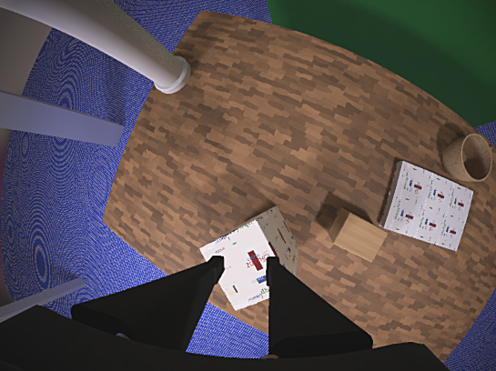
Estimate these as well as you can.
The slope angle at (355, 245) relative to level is 0 degrees.
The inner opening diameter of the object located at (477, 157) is 3 inches.
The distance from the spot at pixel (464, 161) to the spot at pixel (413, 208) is 7 inches.
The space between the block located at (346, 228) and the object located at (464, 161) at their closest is 7 inches.
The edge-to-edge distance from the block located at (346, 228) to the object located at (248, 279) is 2 inches.
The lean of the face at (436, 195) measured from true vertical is 90 degrees.
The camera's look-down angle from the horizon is 76 degrees.
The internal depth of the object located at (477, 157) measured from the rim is 3 inches.
